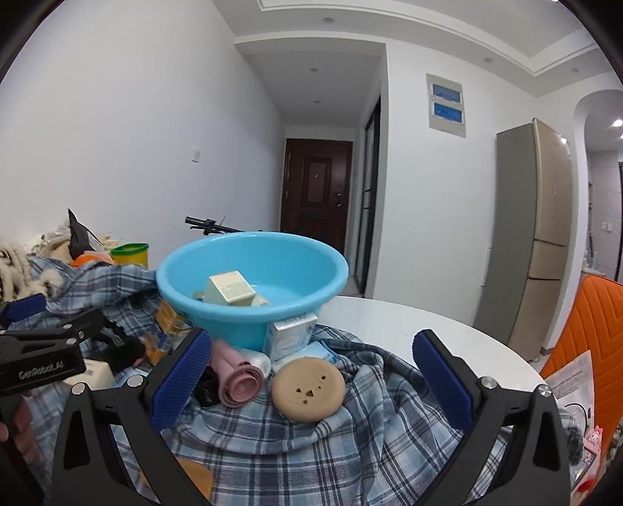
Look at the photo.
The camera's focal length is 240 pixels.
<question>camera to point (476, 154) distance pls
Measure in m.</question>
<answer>1.387 m</answer>
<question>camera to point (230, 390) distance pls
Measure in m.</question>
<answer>0.213 m</answer>
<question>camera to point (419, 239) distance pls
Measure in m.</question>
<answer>1.589 m</answer>
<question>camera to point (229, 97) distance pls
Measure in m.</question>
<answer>1.593 m</answer>
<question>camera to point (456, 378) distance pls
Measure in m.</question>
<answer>0.065 m</answer>
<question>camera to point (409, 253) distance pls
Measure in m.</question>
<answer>1.620 m</answer>
